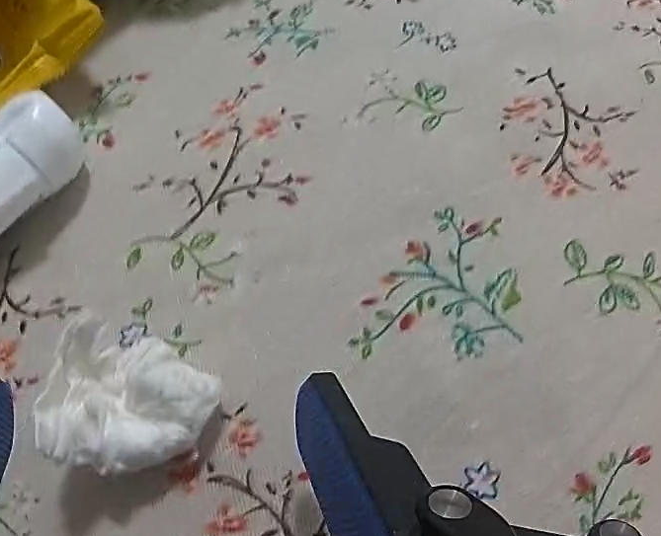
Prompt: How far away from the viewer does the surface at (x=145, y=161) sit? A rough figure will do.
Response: Along the camera's viewing axis, the surface at (x=145, y=161) is 20cm out.

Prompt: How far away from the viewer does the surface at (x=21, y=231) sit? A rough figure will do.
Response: Along the camera's viewing axis, the surface at (x=21, y=231) is 19cm out.

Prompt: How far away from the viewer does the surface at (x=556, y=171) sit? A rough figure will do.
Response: Along the camera's viewing axis, the surface at (x=556, y=171) is 19cm out.

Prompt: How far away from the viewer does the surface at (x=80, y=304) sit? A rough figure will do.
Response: Along the camera's viewing axis, the surface at (x=80, y=304) is 18cm out.

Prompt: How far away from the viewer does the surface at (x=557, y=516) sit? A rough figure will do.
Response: Along the camera's viewing axis, the surface at (x=557, y=516) is 14cm out.

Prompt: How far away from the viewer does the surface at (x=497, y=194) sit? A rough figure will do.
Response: Along the camera's viewing axis, the surface at (x=497, y=194) is 19cm out.

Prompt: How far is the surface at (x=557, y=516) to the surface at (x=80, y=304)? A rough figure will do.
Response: The straight-line distance between the surface at (x=557, y=516) and the surface at (x=80, y=304) is 15cm.

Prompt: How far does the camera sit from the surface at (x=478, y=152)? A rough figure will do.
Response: From the viewpoint of this photo, the surface at (x=478, y=152) is 19cm away.

